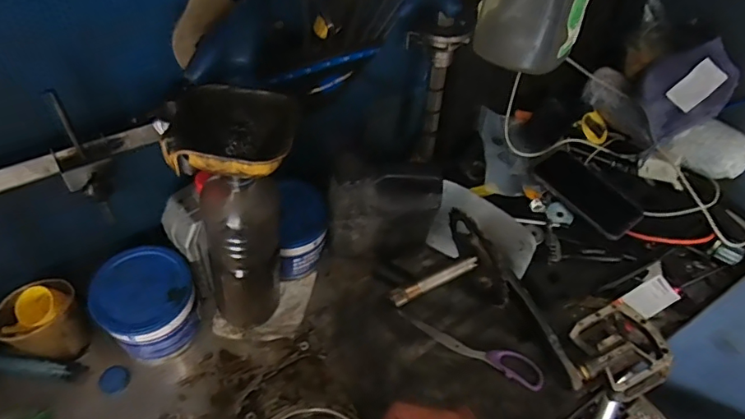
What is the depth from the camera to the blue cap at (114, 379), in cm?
57.7
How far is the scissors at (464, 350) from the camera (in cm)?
63.5
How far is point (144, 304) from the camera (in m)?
0.53
